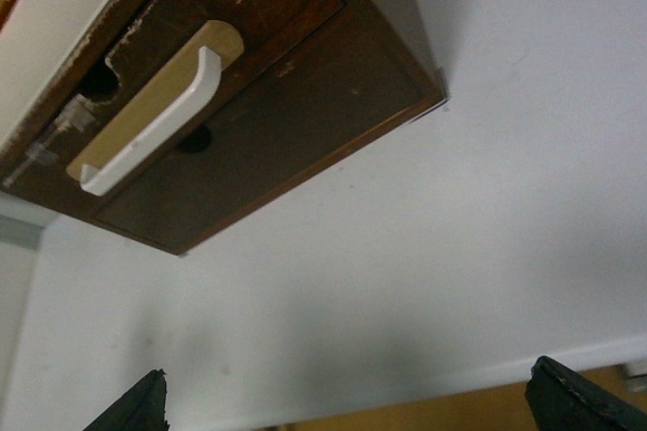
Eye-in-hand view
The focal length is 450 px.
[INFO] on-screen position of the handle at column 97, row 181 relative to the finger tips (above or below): above
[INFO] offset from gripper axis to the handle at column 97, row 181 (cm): 16.4 to the left; 4.3 down
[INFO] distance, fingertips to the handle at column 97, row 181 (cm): 31.3
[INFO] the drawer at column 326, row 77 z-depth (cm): 31.2
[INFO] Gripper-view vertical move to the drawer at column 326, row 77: up
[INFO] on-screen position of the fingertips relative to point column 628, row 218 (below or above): below
